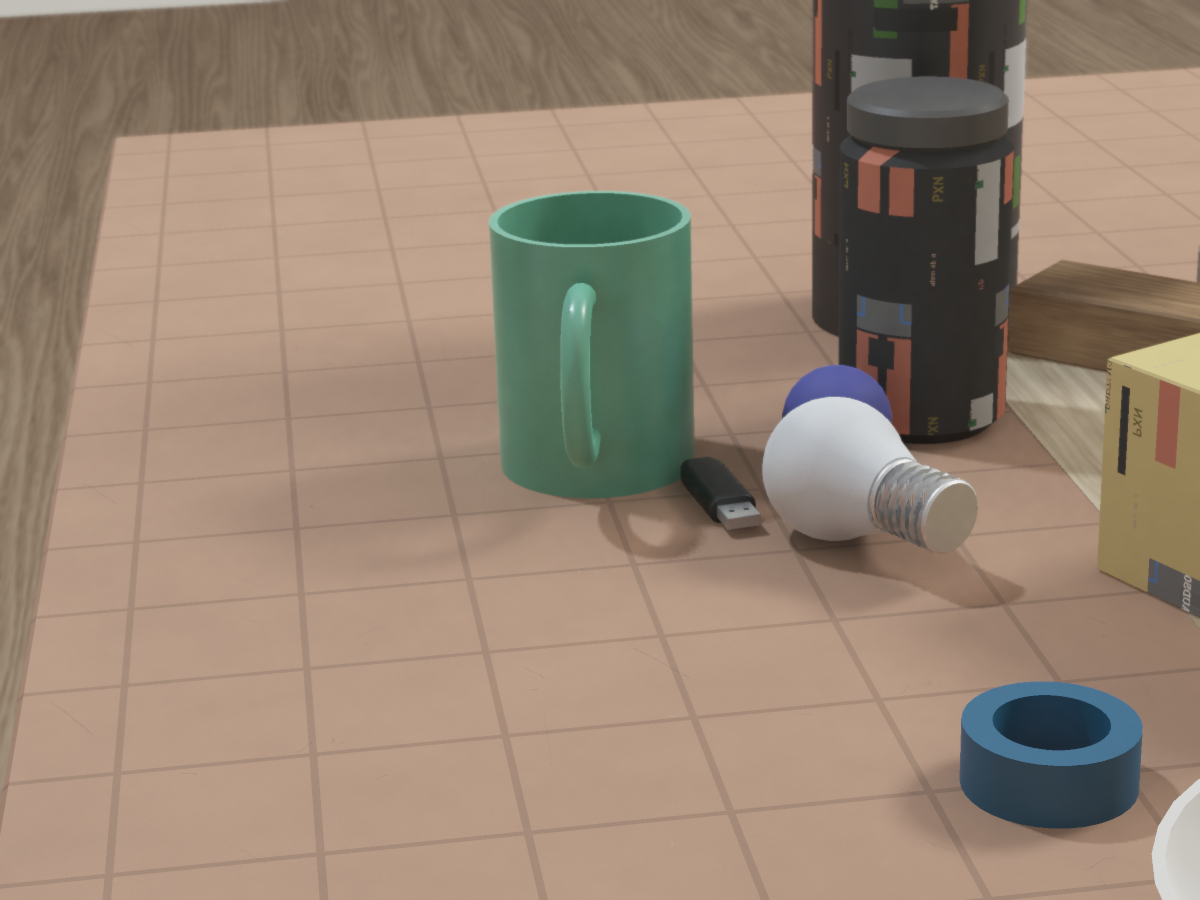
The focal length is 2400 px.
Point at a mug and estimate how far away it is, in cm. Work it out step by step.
Location: (593, 342)
Opposite edges: (589, 191), (596, 497)
Apparent span = sqrt((596 - 589)**2 + (497 - 191)**2) = 306 px
Actual span ~ 11.8 cm
Distance from the camera = focal length * actual span / apparent span = 2400 * 11.8 / 306 = 92.5 cm
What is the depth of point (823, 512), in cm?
79.9
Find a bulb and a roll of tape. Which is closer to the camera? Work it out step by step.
Bulb: pixel (861, 479), depth ~ 78.8 cm
Roll of tape: pixel (1050, 775), depth ~ 63.6 cm
Depths: 63.6 < 78.8
Closer: roll of tape
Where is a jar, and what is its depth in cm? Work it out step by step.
Location: (928, 251)
Opposite edges: (922, 443), (928, 77)
Apparent span = sqrt((928 - 922)**2 + (443 - 77)**2) = 366 px
Actual span ~ 13.6 cm
Distance from the camera = focal length * actual span / apparent span = 2400 * 13.6 / 366 = 89.2 cm
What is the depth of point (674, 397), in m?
0.86
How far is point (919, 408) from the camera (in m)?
0.89
